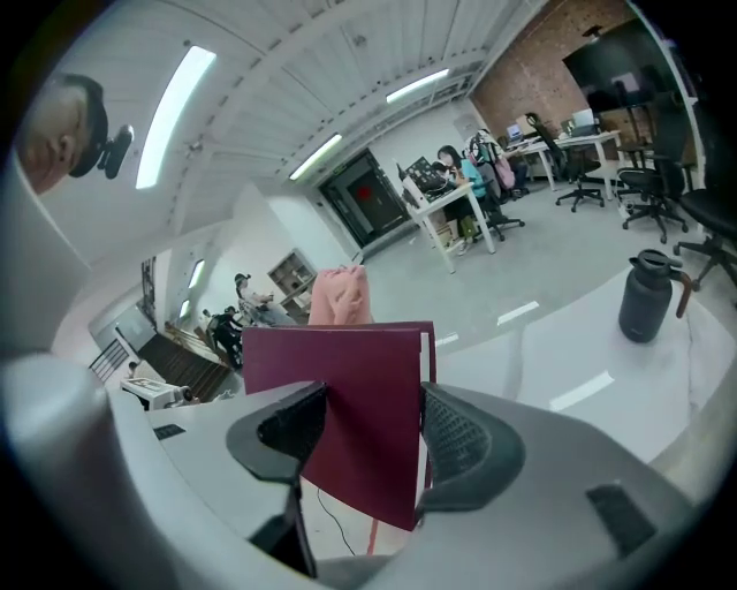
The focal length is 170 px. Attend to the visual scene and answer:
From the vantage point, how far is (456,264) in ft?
6.671

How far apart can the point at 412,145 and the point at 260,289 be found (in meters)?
5.467

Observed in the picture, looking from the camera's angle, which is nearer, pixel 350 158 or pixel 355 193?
pixel 350 158

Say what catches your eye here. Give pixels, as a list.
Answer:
- book (352, 392)

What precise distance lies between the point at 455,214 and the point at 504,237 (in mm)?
691

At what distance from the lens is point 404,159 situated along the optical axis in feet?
12.840

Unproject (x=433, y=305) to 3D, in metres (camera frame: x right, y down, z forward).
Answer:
(0.627, 0.059, 1.717)

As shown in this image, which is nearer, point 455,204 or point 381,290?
point 455,204

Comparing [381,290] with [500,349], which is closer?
[500,349]

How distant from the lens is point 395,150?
3.843m

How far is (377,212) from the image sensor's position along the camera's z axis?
5.765 m

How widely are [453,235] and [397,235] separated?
3.632 metres

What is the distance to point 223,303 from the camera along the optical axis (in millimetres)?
4485

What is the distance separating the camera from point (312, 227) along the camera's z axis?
388.8cm

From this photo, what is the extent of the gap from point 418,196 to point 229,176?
10.430 ft

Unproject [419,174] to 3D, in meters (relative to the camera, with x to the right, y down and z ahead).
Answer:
(0.476, -1.256, 1.485)

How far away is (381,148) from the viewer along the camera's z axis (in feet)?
12.842

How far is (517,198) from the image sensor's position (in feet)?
8.083
